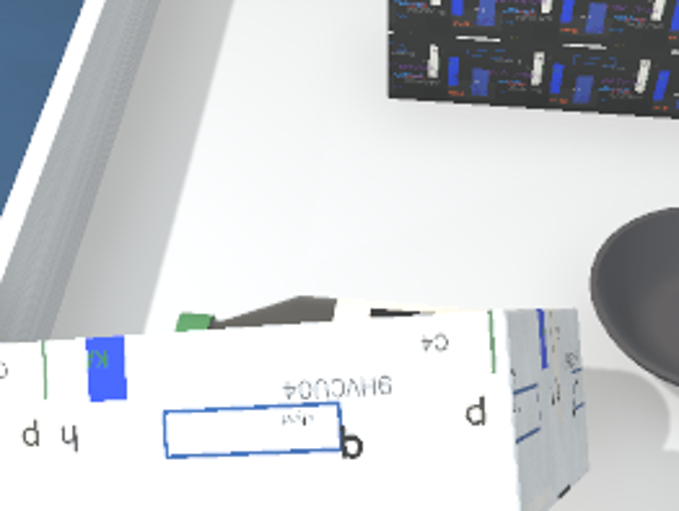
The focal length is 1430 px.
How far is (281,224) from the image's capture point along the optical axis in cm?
67.7

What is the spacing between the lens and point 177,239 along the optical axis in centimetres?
67.0

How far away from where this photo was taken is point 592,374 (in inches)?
24.16

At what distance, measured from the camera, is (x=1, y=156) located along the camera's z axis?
0.71 m

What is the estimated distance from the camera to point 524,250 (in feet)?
2.18

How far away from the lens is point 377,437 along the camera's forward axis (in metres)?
0.38

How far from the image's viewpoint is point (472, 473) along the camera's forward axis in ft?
1.23

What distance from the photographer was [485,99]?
73.1 cm

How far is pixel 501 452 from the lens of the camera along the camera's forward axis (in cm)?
37.3
